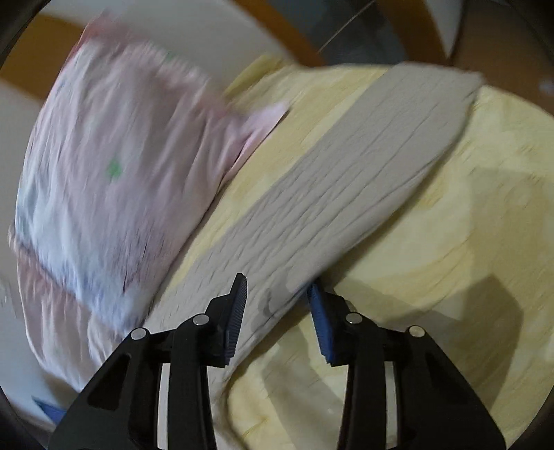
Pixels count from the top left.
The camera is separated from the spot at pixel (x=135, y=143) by 7.1 in.
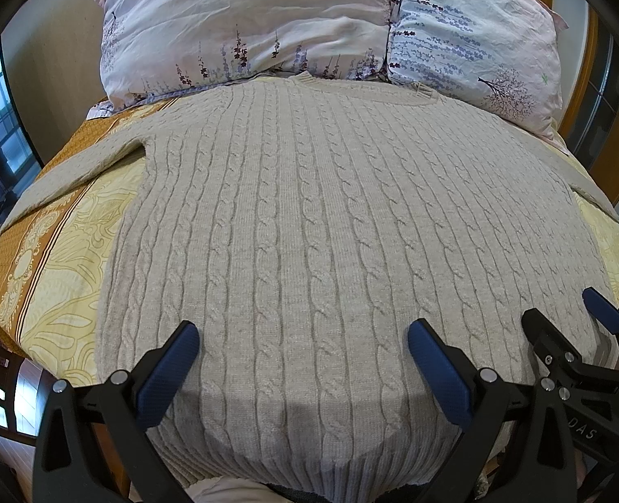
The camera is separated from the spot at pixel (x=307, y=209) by 5.8 in.
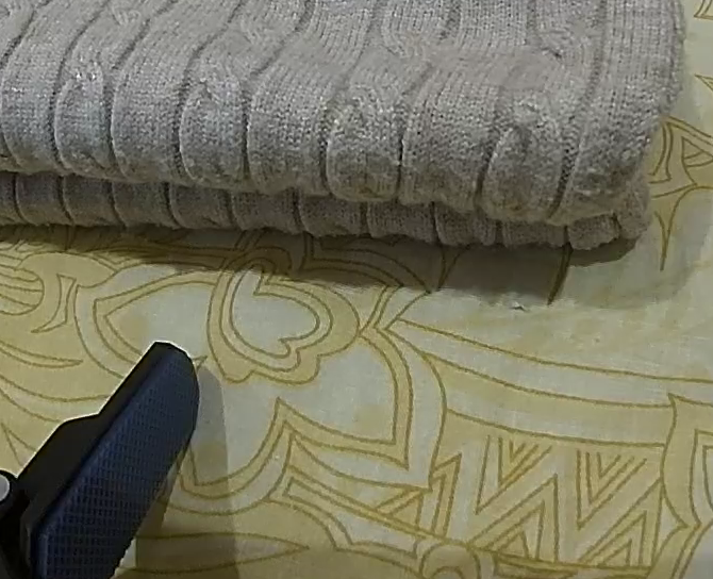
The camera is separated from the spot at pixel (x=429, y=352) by 4.6 in.
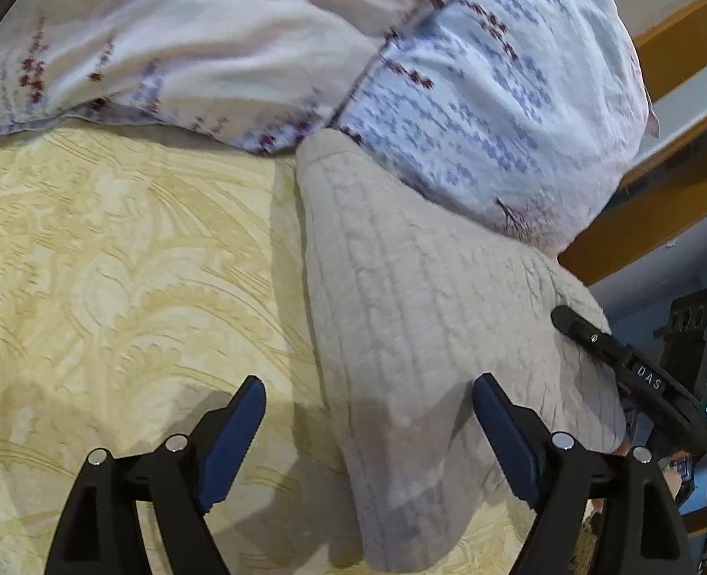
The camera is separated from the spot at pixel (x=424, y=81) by 7.2 in.
